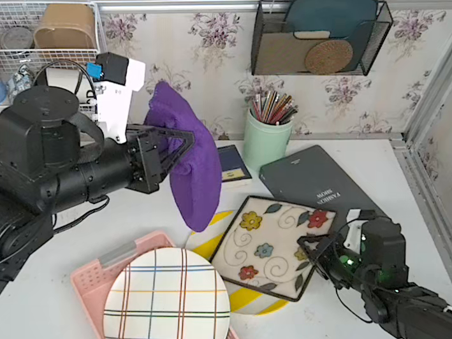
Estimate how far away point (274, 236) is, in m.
0.946
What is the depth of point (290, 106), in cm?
107.7
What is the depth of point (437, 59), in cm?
109.3
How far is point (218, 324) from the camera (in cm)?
82.8
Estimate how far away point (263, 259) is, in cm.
91.4
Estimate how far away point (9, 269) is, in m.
0.413
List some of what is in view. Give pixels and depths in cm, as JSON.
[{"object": "round cork coaster", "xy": [326, 57], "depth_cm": 99.6}]
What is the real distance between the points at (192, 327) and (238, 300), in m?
0.124
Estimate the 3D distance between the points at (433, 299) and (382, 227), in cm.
12.9
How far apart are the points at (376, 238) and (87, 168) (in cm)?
47.1
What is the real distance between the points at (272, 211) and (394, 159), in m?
0.429
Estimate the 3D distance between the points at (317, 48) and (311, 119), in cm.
29.8
